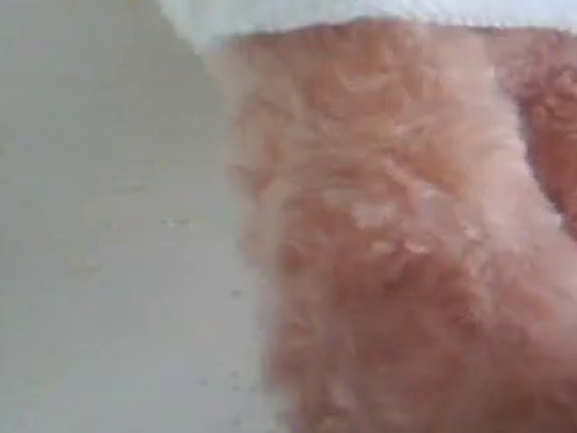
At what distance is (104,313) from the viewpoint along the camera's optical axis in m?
0.241

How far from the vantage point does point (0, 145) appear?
0.224m

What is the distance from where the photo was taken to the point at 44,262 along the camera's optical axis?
234 millimetres

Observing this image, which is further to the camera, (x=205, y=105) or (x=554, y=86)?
(x=205, y=105)

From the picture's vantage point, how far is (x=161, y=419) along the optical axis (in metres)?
0.252

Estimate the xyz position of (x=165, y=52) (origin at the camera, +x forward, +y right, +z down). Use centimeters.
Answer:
(22.5, -3.1, -4.1)

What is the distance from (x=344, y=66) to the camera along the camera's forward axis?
0.141 meters

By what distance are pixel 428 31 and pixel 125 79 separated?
10.4cm

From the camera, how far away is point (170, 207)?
9.30 inches

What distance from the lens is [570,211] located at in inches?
6.51

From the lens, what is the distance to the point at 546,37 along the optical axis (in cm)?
15.8

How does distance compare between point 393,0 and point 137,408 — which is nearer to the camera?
point 393,0

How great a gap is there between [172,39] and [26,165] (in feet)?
0.156

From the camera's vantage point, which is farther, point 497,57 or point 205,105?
point 205,105

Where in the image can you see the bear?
[440,307]

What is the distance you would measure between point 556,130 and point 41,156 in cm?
12.7

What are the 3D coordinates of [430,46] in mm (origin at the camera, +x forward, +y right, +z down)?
(142, 23, -27)

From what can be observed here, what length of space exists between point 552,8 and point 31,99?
0.424 ft
